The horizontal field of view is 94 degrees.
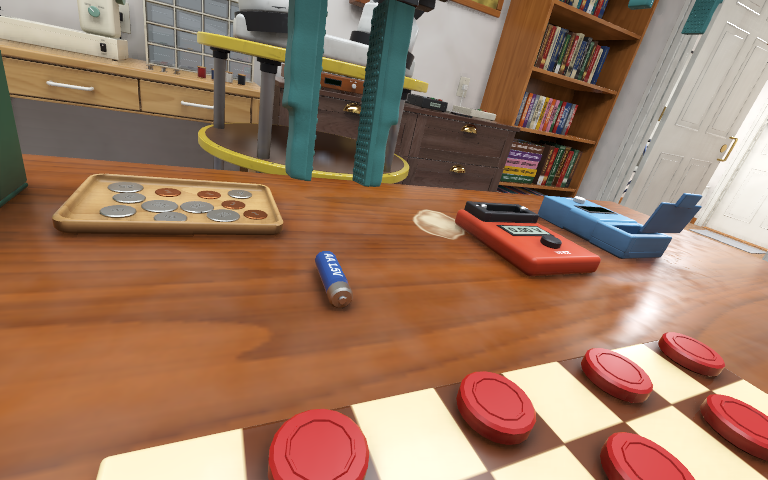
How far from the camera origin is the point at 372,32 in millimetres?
203

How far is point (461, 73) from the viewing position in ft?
7.205

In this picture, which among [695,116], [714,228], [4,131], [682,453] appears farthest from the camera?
[714,228]

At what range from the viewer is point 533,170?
234.8cm

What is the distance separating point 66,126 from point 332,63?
5.165 feet

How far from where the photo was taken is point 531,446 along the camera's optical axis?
0.133m

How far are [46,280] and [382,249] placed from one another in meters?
0.203

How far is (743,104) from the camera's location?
8.091 feet

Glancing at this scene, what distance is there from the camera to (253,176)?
402 millimetres

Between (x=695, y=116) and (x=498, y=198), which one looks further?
(x=695, y=116)

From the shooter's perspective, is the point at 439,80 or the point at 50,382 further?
the point at 439,80

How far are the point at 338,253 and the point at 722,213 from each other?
19.964 ft

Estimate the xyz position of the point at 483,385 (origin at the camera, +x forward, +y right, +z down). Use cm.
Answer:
(14.5, 4.0, 5.9)

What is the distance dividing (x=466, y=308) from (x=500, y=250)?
10.9cm

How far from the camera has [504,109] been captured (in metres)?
2.137

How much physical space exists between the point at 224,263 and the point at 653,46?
2.919m

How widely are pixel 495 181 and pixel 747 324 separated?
73.35 inches

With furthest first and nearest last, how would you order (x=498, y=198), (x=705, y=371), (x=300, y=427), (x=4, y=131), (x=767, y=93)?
(x=767, y=93), (x=498, y=198), (x=4, y=131), (x=705, y=371), (x=300, y=427)

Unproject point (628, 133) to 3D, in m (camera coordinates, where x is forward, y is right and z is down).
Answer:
(2.322, 1.589, -0.692)

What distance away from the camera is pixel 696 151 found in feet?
8.223

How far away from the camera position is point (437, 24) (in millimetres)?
2009

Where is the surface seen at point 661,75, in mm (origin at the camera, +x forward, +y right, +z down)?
(2160, 1677, -994)

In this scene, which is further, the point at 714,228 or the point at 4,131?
the point at 714,228
